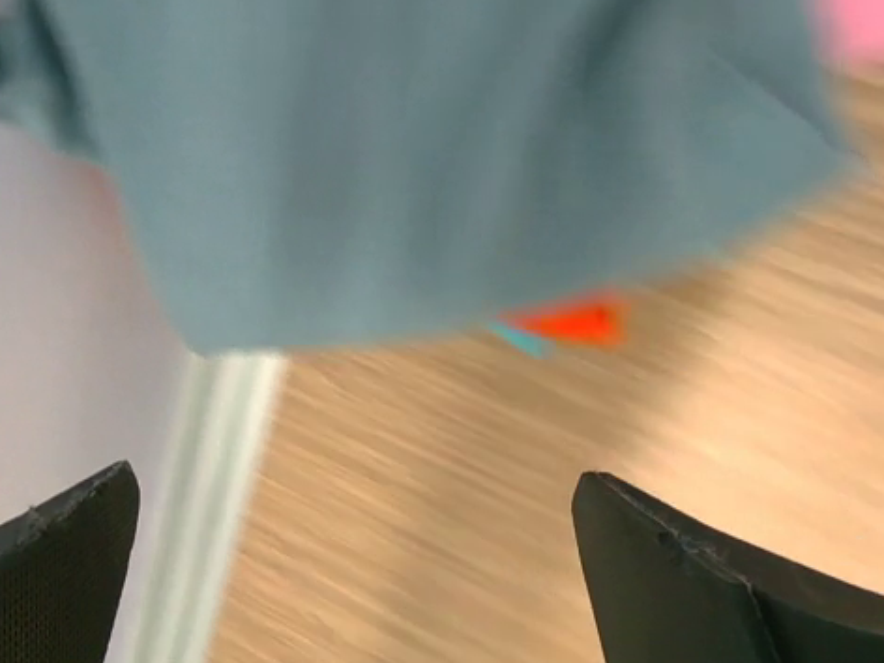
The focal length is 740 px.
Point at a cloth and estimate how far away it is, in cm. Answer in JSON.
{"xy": [390, 137], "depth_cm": 18.9}
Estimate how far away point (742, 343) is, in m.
0.27
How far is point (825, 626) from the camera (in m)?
0.07
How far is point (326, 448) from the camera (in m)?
0.35
